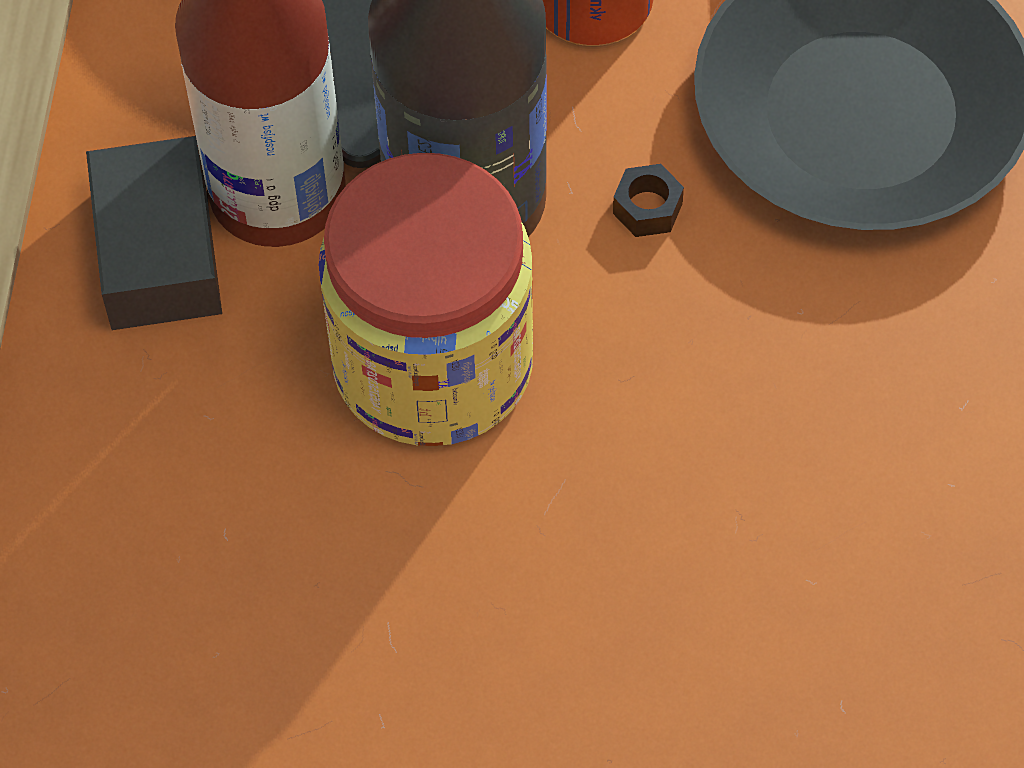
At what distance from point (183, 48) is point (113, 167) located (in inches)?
3.83

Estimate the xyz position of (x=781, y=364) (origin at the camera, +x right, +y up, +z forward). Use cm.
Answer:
(10.9, 0.8, 115.0)

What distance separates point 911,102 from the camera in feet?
3.95

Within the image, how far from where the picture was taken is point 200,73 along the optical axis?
1080 millimetres

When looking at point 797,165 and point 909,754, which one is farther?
point 797,165

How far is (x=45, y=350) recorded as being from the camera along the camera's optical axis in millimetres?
1158

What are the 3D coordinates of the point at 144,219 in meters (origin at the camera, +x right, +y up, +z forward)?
(-0.149, 0.067, 1.149)

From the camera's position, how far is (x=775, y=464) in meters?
1.13

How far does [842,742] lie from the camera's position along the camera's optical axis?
107.3 cm

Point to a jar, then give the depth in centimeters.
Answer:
(428, 299), 105.0 centimeters

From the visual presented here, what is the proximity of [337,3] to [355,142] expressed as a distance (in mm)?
72

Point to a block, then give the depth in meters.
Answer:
[153,233], 1.146 meters

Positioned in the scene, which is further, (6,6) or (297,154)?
(6,6)

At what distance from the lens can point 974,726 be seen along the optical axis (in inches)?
42.34

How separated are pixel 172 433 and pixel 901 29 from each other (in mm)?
358

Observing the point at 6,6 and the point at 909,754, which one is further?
the point at 6,6

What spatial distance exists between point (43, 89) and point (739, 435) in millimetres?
334

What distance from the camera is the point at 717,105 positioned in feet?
3.90

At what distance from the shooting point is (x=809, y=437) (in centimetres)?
113.4
